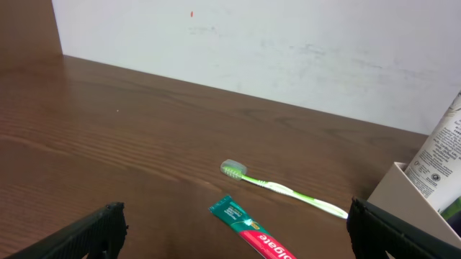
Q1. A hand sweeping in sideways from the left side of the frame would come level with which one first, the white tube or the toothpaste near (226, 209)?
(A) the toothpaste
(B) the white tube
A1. A

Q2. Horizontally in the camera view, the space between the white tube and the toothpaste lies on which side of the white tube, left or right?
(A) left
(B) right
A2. A

